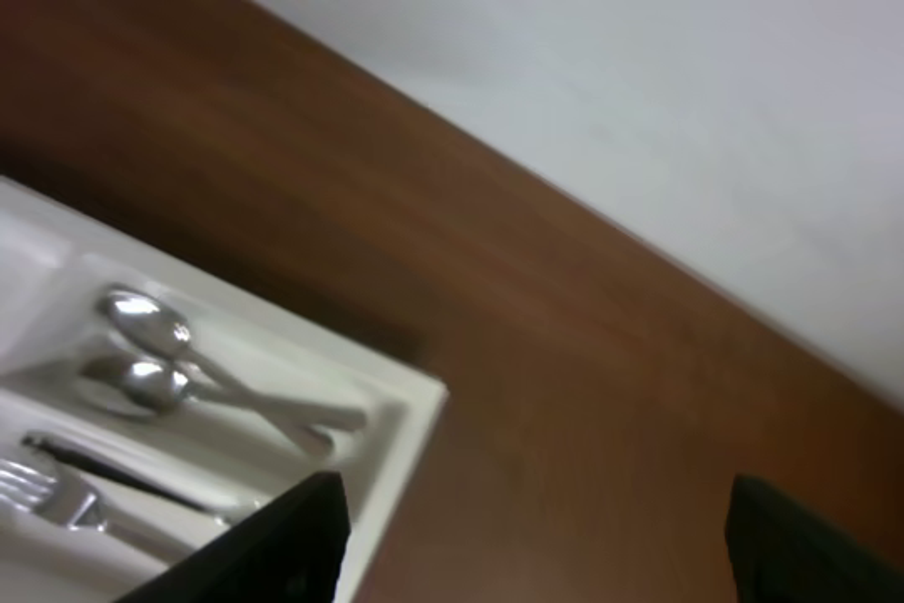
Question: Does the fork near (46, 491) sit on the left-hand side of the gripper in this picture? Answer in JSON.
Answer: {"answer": true}

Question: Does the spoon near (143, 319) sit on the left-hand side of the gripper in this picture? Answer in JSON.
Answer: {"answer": true}

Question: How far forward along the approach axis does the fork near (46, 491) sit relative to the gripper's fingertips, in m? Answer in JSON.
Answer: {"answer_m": 0.195}

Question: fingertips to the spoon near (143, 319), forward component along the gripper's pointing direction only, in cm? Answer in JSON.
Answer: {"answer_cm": 27.0}

